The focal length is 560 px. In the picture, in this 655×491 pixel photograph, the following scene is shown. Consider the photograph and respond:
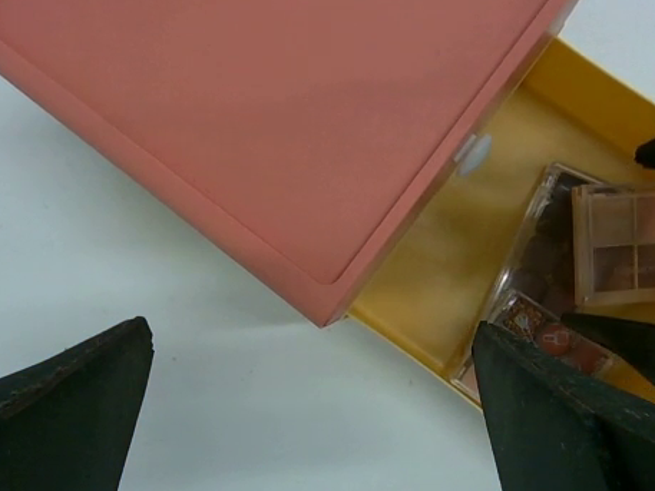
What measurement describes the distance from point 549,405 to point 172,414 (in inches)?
12.17

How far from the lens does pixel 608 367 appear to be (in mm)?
307

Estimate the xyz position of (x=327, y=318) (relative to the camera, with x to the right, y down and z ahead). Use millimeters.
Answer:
(0, 27, 209)

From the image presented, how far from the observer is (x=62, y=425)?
10.2 cm

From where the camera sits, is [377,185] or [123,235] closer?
[377,185]

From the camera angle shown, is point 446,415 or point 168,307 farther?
point 168,307

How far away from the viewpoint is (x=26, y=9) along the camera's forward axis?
0.777 feet

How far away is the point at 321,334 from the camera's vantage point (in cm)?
35.2

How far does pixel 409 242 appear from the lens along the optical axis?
34.6 centimetres

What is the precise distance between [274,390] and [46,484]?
0.857ft

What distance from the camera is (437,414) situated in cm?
33.8

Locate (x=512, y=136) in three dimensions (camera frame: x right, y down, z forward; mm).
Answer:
(114, -67, 345)

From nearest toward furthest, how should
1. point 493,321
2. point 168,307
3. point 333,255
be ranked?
point 333,255, point 493,321, point 168,307

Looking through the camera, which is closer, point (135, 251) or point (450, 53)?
point (450, 53)

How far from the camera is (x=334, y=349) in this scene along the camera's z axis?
0.35m

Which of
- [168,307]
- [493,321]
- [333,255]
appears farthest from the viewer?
[168,307]

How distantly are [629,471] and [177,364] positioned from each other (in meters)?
0.33

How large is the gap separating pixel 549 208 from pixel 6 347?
14.43 inches

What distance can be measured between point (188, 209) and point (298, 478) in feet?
0.68

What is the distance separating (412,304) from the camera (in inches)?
13.47

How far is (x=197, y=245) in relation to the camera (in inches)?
14.52

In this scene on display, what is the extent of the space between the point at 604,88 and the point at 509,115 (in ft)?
0.20

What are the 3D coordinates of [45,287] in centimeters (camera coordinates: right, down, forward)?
(-19.1, 2.8, 38.1)
